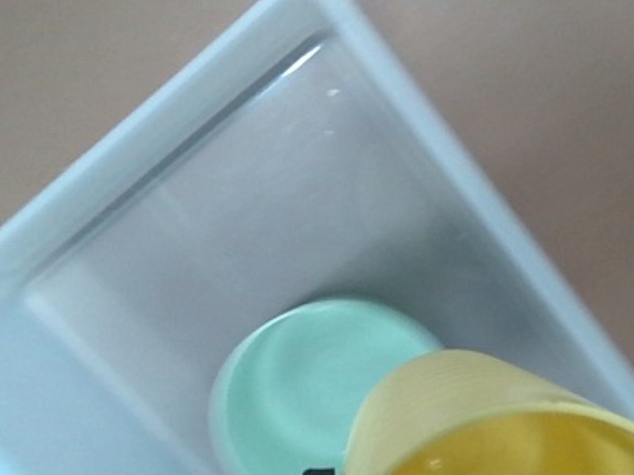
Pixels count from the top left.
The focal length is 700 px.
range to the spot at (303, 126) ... 354 mm
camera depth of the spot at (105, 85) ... 360 mm
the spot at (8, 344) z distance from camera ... 371 mm
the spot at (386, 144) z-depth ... 353 mm
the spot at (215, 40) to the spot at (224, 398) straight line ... 187 mm
